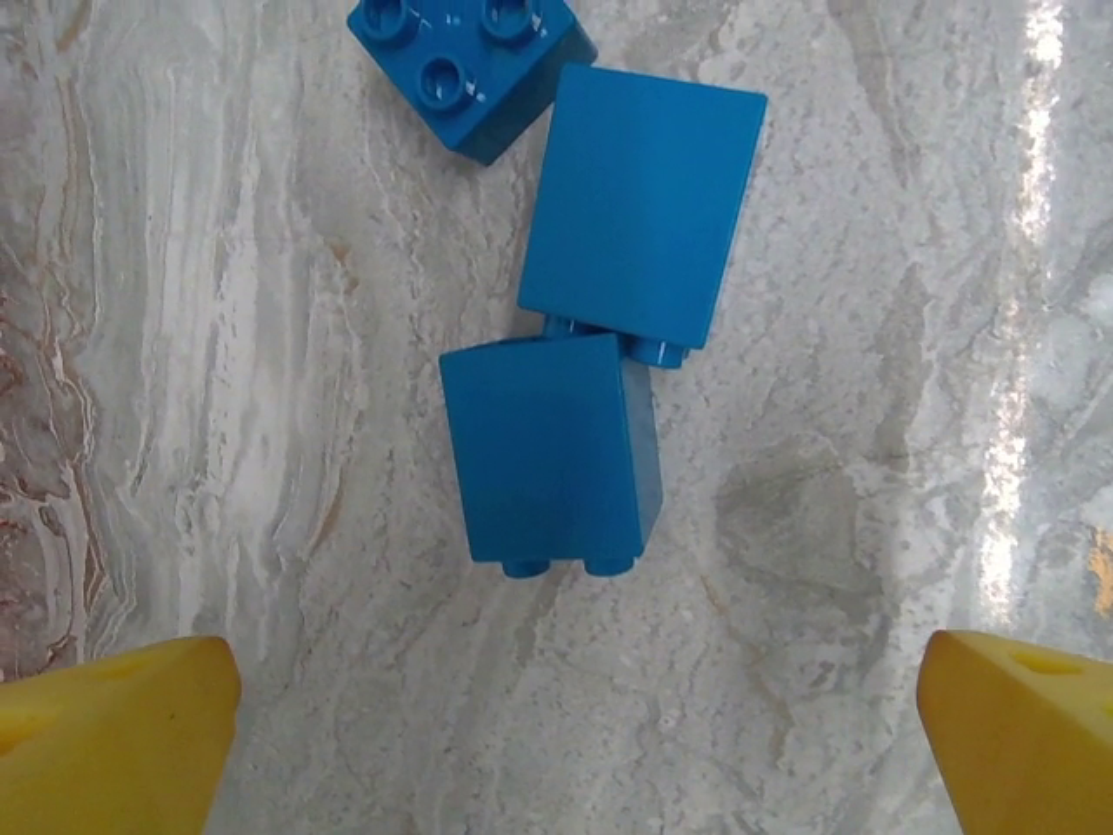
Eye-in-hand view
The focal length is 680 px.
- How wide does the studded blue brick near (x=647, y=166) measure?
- 0.032 m
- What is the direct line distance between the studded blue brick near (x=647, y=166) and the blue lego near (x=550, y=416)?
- 0.044 m
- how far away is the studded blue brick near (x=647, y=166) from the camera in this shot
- 0.108 m
